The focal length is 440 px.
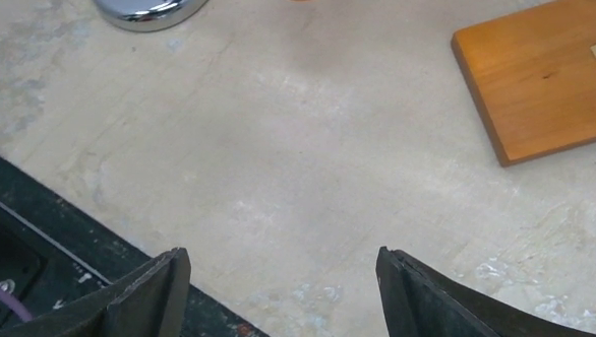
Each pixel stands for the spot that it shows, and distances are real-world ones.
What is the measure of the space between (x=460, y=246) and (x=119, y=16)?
15.03 inches

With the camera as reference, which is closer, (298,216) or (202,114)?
(298,216)

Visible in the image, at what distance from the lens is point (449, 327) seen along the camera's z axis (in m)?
0.090

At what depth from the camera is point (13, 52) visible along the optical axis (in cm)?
46.2

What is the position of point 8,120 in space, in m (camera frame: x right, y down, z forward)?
(-0.294, -0.049, 0.439)

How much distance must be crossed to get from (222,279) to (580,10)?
366 millimetres

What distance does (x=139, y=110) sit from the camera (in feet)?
1.375

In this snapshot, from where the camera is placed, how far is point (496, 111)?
347 millimetres

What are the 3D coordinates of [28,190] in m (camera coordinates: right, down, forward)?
(-0.258, 0.021, 0.415)

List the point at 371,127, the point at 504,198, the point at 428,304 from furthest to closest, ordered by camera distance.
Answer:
the point at 371,127, the point at 504,198, the point at 428,304

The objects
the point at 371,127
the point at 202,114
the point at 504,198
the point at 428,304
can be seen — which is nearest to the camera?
the point at 428,304

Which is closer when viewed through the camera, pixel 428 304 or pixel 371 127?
pixel 428 304

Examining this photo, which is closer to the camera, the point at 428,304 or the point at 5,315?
the point at 428,304

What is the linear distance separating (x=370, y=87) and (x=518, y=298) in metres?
0.205

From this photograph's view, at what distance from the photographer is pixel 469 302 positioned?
9.2 centimetres

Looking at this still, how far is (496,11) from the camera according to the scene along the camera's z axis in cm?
39.4

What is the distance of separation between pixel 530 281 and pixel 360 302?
0.126 m

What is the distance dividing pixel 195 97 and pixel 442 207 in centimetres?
24.1

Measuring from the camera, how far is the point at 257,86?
1.337 feet

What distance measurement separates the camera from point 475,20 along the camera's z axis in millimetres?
394

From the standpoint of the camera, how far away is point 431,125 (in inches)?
14.66

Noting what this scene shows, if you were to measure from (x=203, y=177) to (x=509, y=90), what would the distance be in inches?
10.33

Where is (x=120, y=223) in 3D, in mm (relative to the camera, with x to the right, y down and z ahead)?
(-158, 49, 389)
